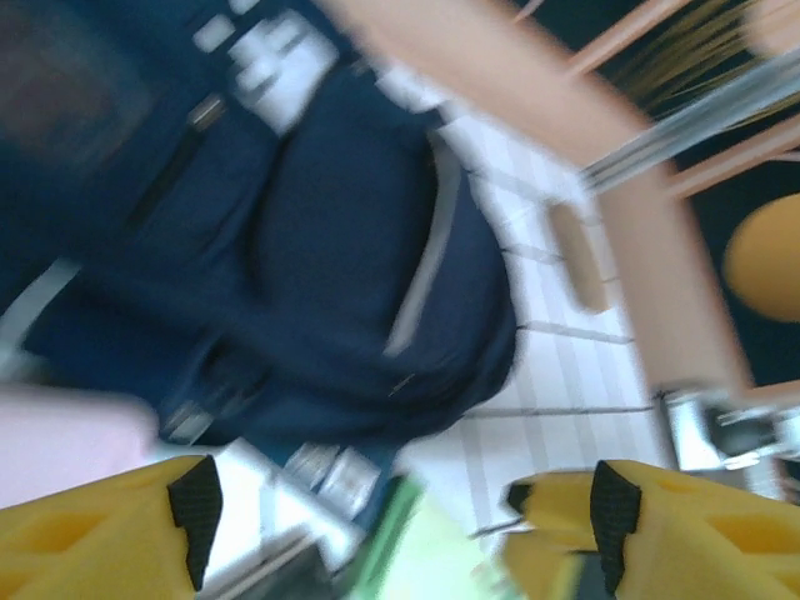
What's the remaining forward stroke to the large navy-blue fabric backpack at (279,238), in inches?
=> 8.0
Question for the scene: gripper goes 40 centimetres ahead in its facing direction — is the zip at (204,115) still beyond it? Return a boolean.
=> false
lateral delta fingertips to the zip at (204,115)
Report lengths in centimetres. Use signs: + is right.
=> -11.6
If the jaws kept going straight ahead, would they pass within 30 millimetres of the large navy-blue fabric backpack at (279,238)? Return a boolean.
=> false
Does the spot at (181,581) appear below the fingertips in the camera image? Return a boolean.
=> true
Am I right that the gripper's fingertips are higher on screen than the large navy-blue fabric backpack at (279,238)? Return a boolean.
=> false
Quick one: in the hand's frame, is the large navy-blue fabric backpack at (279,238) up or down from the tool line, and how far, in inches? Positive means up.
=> -0.8
